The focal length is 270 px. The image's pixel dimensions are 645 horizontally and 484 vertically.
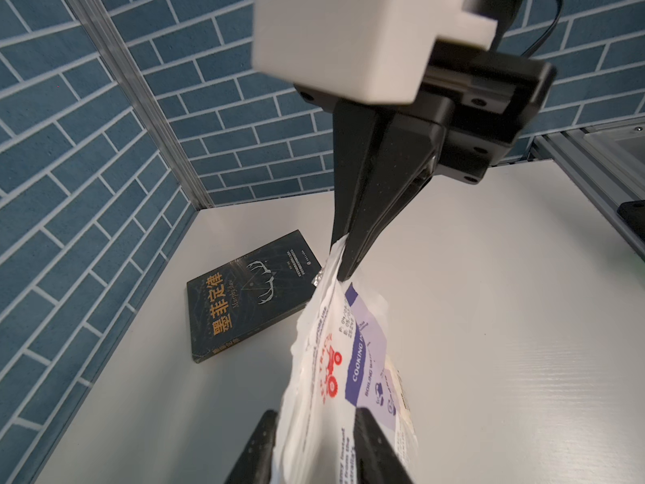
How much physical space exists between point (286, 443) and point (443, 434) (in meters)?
0.234

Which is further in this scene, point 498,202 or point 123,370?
point 498,202

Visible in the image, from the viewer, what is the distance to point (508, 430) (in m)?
0.236

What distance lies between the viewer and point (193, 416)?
303 millimetres

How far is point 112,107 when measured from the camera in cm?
46.6

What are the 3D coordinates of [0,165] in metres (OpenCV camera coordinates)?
(-0.375, -0.083, 0.314)

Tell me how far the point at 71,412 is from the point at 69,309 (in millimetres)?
126

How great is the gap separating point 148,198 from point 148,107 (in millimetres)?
163

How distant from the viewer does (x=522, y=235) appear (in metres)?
0.382

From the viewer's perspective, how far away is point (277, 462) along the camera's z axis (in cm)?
7.3

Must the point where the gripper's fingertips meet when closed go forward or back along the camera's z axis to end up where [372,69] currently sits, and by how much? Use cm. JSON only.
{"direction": "back", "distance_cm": 3.2}

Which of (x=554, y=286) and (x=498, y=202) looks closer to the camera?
(x=554, y=286)

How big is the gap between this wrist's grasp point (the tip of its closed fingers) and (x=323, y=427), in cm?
0.6

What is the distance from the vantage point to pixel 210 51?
48.6 centimetres

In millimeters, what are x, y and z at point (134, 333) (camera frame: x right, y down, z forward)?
(-300, 137, 419)

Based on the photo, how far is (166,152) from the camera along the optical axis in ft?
1.849

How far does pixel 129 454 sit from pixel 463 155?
423mm

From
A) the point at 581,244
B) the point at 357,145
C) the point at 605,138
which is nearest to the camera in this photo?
the point at 357,145

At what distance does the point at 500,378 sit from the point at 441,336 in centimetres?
6.4

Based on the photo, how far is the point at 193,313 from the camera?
405 millimetres

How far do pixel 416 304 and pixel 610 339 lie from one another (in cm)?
18.4

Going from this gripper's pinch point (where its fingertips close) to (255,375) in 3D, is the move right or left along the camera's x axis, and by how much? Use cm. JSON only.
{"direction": "left", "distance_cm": 8.0}

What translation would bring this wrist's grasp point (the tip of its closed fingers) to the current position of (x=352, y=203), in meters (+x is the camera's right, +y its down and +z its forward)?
(0.016, -0.072, 0.037)

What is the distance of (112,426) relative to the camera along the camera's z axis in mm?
320

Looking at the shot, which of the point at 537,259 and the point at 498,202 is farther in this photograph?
the point at 498,202

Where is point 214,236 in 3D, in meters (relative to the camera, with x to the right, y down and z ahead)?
(-0.224, -0.009, 0.557)

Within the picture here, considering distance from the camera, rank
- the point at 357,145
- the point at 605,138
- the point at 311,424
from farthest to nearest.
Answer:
the point at 605,138
the point at 357,145
the point at 311,424
